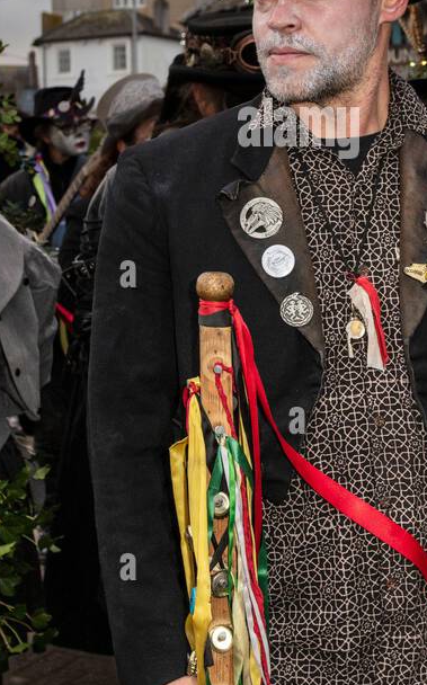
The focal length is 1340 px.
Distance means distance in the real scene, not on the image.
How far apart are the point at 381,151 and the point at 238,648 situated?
0.95 meters

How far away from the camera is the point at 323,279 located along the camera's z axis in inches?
94.9

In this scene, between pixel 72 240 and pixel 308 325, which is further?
pixel 72 240

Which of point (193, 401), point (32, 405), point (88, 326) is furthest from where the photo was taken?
point (88, 326)

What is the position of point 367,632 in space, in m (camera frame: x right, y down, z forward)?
(0.27, 0.50, 2.37)

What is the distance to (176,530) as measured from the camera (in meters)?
2.38

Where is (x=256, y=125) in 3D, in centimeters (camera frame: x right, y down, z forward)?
(8, -40, 247)

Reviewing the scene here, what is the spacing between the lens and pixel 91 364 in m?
2.35

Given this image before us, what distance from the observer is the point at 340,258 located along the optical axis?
2435 millimetres

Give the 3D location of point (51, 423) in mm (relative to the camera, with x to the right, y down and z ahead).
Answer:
(-728, 356, 6203)

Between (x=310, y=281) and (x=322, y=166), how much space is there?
248 mm

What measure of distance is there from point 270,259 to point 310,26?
1.44 ft

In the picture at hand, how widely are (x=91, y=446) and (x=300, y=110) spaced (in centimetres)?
73

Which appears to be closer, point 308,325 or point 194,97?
point 308,325

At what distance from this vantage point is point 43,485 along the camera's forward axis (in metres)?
6.99

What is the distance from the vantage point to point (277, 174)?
243cm

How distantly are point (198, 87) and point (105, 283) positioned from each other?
3286 mm

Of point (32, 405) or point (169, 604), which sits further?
point (32, 405)

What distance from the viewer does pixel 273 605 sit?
2.39 m

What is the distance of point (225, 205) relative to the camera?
2.38 m

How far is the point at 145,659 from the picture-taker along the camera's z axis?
7.30 feet

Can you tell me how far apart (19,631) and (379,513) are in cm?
231

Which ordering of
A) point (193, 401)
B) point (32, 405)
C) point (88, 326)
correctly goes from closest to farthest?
point (193, 401), point (32, 405), point (88, 326)
